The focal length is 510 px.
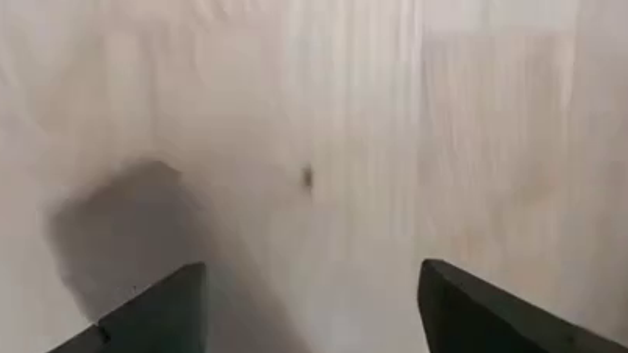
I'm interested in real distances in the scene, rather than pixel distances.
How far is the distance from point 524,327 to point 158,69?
115mm

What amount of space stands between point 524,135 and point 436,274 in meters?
0.083

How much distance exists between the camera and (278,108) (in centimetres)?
15.2

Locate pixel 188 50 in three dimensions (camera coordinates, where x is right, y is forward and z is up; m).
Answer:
(-0.037, 0.145, 0.036)

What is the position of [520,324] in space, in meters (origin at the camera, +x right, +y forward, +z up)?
(0.030, 0.077, -0.022)

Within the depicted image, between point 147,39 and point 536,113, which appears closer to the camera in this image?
point 147,39

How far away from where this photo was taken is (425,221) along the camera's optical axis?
0.536 feet

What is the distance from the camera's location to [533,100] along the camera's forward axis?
0.163m

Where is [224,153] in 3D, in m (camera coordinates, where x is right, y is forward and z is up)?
(-0.027, 0.151, 0.007)

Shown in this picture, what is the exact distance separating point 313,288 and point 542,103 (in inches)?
3.58

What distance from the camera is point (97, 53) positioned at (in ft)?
0.465

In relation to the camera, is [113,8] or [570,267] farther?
[570,267]

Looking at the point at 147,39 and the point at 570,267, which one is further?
the point at 570,267

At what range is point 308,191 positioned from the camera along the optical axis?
15.6 centimetres

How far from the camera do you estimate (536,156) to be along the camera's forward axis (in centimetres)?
16.6

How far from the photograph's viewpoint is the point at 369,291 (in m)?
0.164

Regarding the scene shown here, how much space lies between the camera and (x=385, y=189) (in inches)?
6.30

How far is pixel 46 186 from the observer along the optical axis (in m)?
0.144

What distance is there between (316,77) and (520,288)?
0.096 metres

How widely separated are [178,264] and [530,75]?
0.122 m

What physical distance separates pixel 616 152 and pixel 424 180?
6.2 cm
